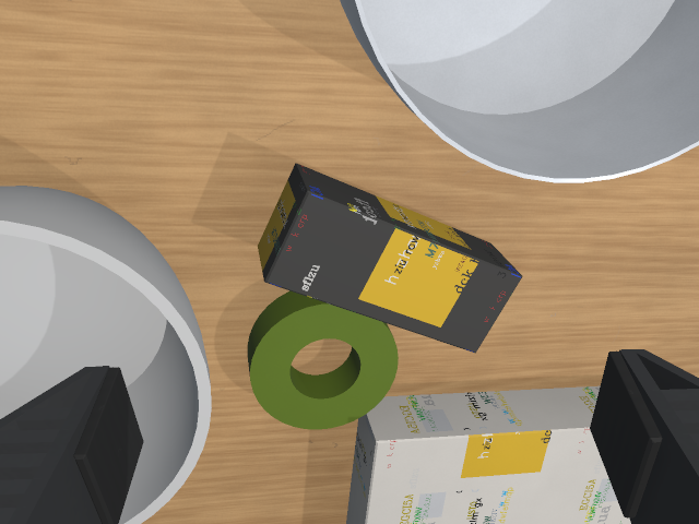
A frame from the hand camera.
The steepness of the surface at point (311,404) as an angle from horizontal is 1 degree.
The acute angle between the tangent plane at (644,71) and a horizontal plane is 82 degrees.
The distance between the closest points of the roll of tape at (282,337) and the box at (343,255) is 4 mm.
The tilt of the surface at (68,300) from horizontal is 0 degrees.
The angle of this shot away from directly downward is 28 degrees.
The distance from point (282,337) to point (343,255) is 53 mm.
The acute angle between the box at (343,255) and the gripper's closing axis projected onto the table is 28 degrees.
